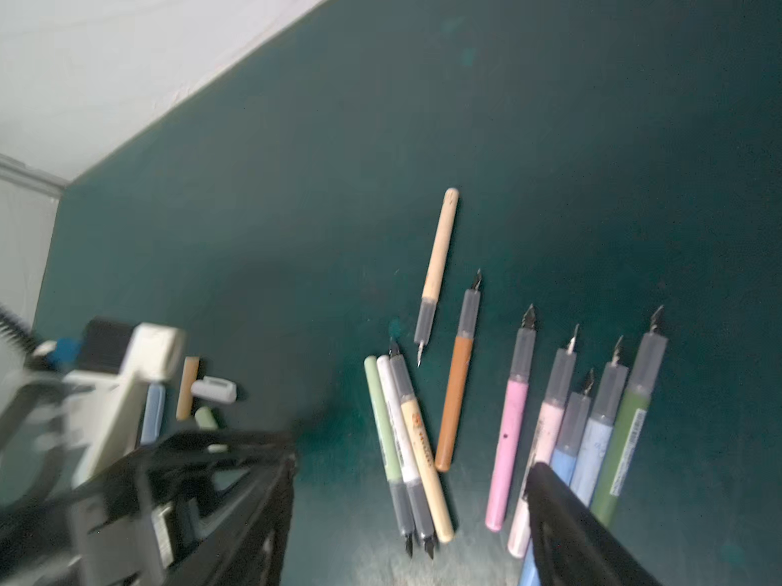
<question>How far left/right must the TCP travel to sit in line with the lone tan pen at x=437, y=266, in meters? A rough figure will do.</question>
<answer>0.02m to the right</answer>
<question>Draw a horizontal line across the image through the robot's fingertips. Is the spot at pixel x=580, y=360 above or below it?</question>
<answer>above</answer>
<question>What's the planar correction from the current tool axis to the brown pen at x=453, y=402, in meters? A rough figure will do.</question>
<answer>0.03m to the right / 0.07m down</answer>
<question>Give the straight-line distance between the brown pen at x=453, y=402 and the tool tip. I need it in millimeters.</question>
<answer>130mm</answer>
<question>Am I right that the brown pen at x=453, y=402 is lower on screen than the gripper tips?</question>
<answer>no</answer>
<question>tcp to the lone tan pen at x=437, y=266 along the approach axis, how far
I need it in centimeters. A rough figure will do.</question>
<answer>16cm</answer>
